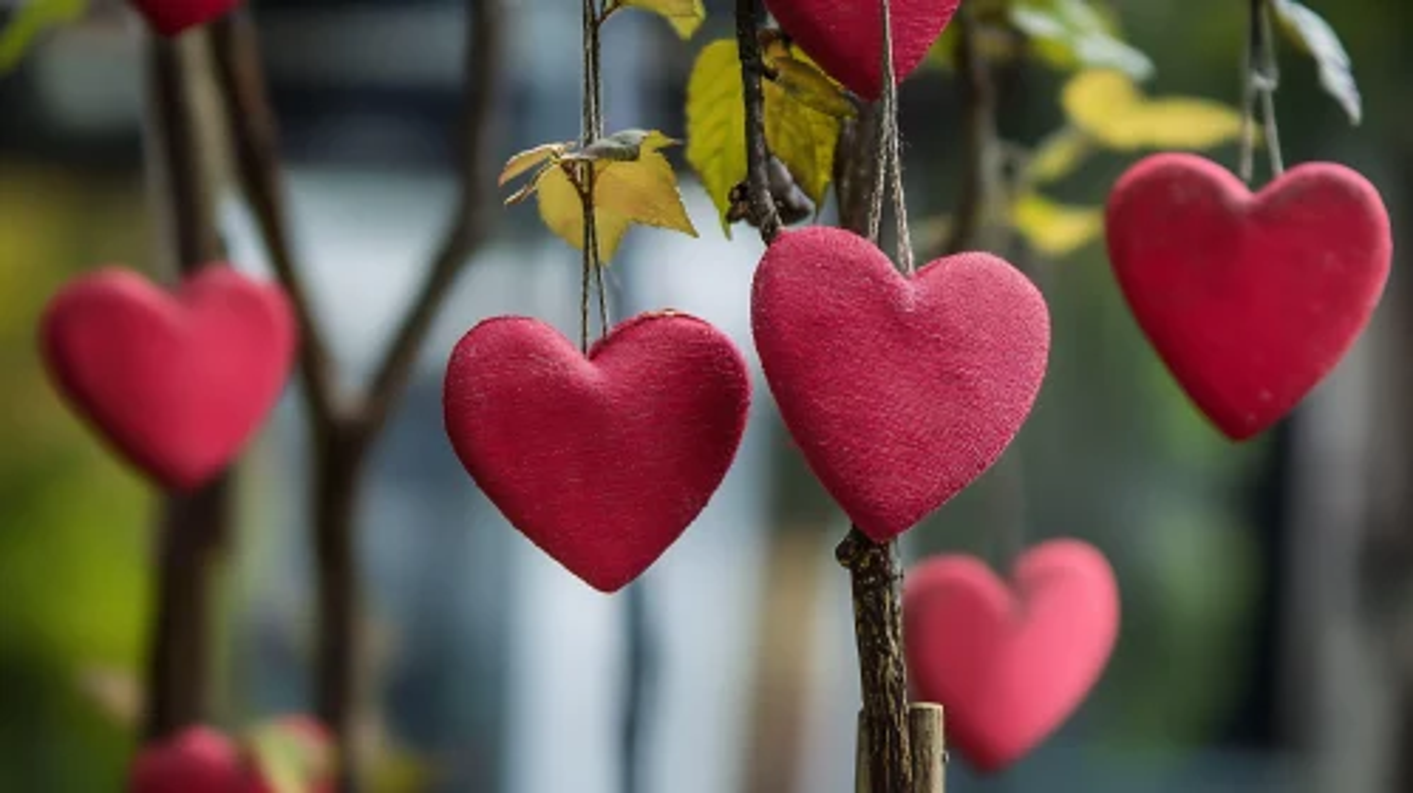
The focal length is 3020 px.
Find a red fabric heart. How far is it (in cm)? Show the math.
Pixel: (896, 369)
Edge pixels: (763, 259), (998, 454)
Span in pixels = sqrt((998 - 763)**2 + (454 - 259)**2) = 305 px
Actual span ~ 8.2 cm
Depth = focal length * actual span / span in pixels = 3020 * 8.2 / 305 = 81.2 cm
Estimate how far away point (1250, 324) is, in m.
0.95
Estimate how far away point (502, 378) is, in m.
0.87
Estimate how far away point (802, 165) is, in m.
0.92
